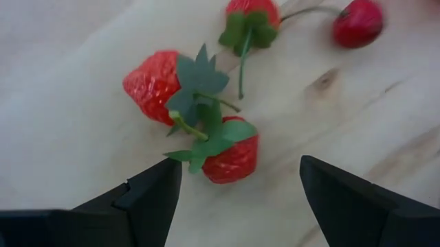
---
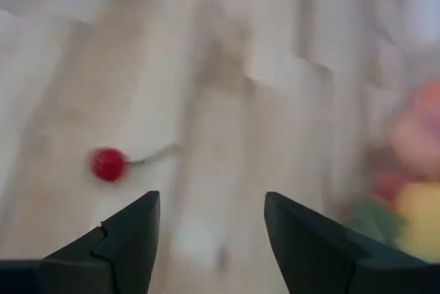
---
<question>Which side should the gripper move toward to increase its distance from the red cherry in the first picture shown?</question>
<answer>Left</answer>
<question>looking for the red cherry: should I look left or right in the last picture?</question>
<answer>Left</answer>
